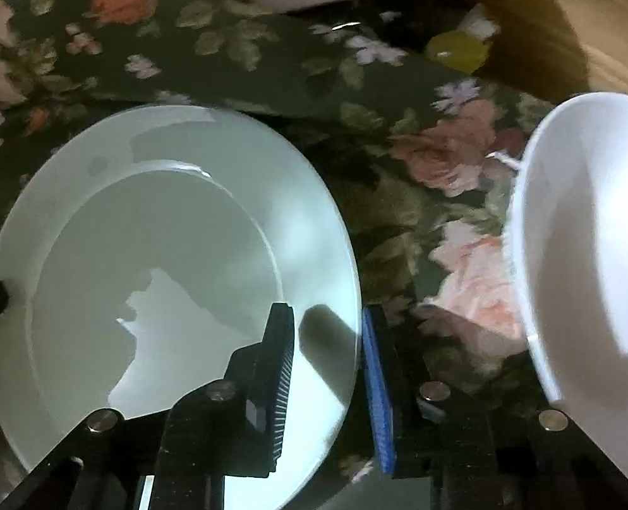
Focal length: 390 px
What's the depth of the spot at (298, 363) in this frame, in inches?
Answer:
5.0 in
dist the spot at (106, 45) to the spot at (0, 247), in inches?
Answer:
4.8 in
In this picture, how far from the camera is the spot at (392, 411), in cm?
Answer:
7.6 cm
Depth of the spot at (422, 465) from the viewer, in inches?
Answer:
2.7 in
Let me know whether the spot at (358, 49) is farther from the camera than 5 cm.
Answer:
yes
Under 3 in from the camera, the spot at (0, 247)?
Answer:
no
